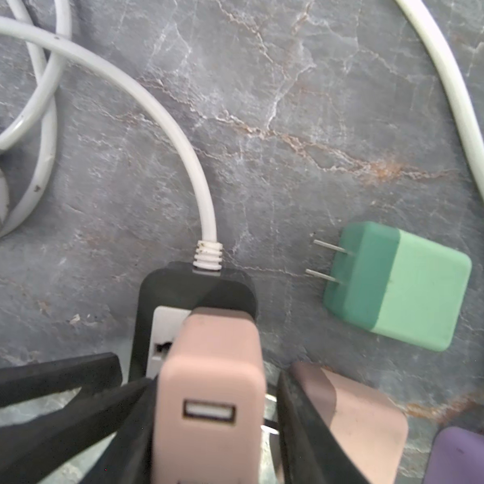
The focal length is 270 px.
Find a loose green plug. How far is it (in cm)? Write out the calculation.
Location: (398, 288)
Opposite edges: (371, 331), (401, 230)
Span in pixels = √((401 − 371)² + (331 − 230)²) = 105 px
True span ≈ 4.0 cm
Depth = focal length × true span ÷ span in pixels = 270 × 4.0 ÷ 105 = 10.3 cm
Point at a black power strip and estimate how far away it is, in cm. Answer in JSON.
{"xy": [163, 284], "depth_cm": 11.1}
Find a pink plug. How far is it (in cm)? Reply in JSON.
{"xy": [212, 377], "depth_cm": 6.3}
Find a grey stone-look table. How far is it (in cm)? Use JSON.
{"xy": [335, 84], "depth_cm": 14.0}
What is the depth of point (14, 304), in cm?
14.5
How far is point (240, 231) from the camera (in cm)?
14.0
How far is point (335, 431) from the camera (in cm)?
11.0
